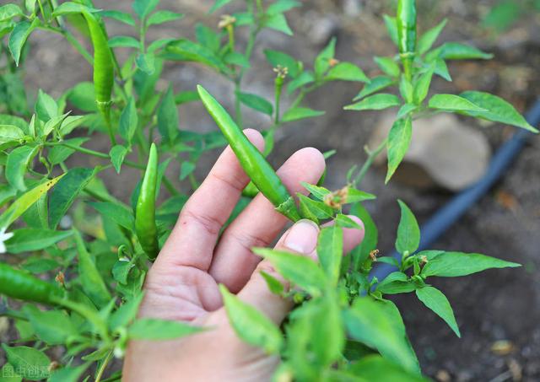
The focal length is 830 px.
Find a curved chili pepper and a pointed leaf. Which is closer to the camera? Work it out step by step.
Curved chili pepper: pixel (251, 159), depth ≈ 43.3 cm
Pointed leaf: pixel (439, 305), depth ≈ 38.8 cm
Depths: 38.8 < 43.3
Answer: pointed leaf
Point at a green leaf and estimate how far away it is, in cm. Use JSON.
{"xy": [461, 264], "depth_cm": 39.4}
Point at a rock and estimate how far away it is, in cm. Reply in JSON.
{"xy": [439, 153], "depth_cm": 75.5}
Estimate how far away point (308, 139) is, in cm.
76.6
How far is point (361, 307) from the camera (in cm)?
30.9
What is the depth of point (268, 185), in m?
0.43
